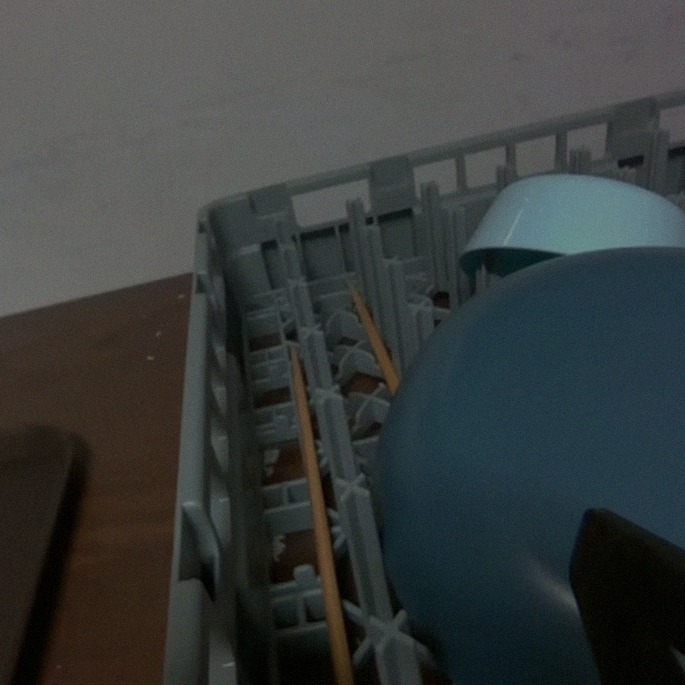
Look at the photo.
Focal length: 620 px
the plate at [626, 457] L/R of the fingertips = Right.
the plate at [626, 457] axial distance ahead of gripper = 0.07 m.
